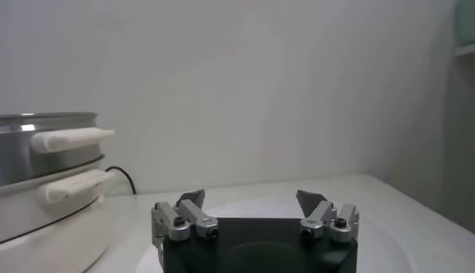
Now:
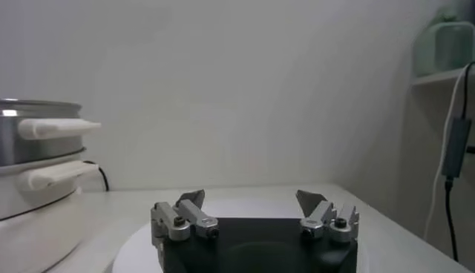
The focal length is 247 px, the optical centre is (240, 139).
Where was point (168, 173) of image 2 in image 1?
[191, 173]
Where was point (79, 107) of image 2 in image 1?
[95, 114]
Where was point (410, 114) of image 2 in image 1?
[453, 91]
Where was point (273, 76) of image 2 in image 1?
[293, 64]
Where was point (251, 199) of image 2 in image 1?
[278, 196]
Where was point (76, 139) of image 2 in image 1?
[94, 147]
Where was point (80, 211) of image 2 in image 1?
[104, 219]
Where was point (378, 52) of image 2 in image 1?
[411, 24]
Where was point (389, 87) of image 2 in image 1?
[426, 63]
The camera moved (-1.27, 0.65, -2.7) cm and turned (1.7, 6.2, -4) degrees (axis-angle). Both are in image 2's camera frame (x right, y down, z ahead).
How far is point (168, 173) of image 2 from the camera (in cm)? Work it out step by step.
Match in image 1: (191, 173)
Lens distortion: small
Without the rotation = (191, 173) rotated by (-1.7, -6.2, 4) degrees = (160, 177)
Disparity in x = 160 - 168 = -8 px, too small to triangulate
Depth ≈ 68.4 cm
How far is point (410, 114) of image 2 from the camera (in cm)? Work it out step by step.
Match in image 1: (453, 91)
Lens distortion: small
Without the rotation = (453, 91) rotated by (-1.7, -6.2, 4) degrees = (412, 115)
Disparity in x = 412 - 410 = 2 px, too small to triangulate
Depth ≈ 73.7 cm
